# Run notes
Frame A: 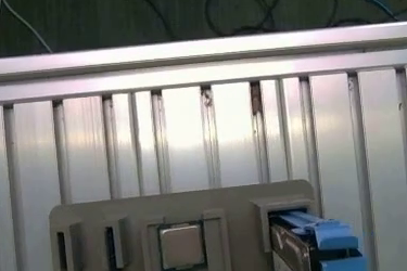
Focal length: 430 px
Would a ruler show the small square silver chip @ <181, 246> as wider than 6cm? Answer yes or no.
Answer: No
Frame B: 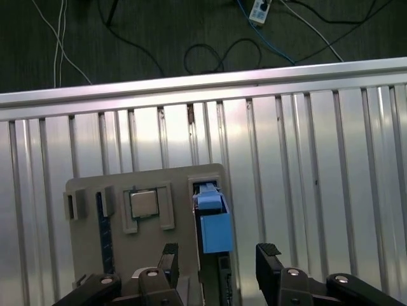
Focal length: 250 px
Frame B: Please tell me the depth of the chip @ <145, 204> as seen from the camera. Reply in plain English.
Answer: The distance from the camera to the chip @ <145, 204> is 32cm.
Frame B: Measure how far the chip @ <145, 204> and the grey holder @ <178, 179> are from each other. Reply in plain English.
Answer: As the crow flies, the chip @ <145, 204> to the grey holder @ <178, 179> is 5cm.
